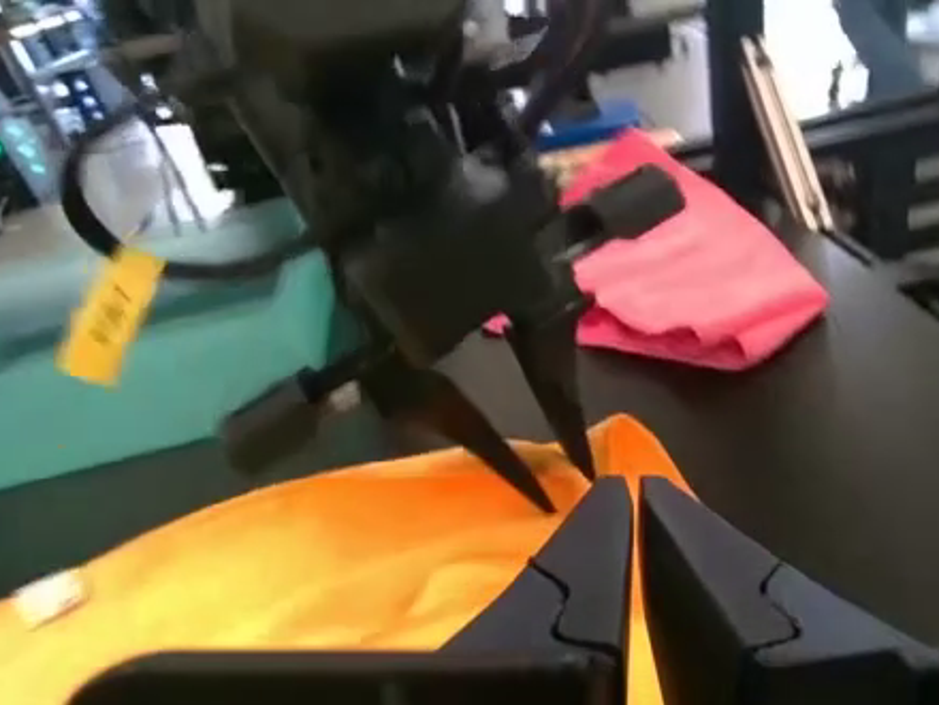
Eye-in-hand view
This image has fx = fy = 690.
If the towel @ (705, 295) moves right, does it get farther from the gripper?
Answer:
Yes
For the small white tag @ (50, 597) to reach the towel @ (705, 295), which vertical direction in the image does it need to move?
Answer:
up
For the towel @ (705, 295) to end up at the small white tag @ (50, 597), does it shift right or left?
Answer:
left
